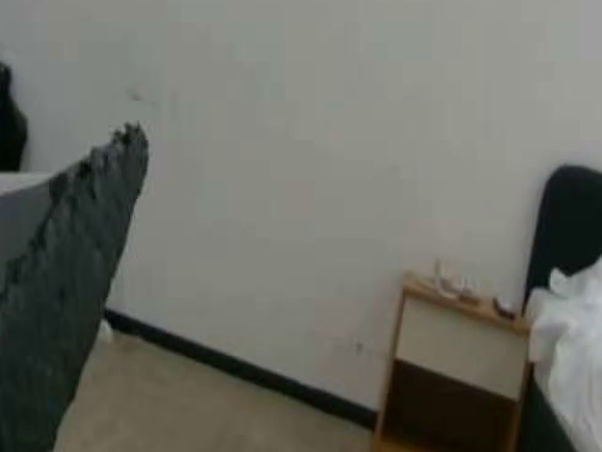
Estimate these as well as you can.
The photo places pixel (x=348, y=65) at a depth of 208 cm.
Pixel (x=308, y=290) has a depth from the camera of 216 cm.
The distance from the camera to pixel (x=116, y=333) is 226 cm.
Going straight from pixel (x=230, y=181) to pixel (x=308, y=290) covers 41 cm.
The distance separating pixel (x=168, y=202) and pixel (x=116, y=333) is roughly 40 cm.
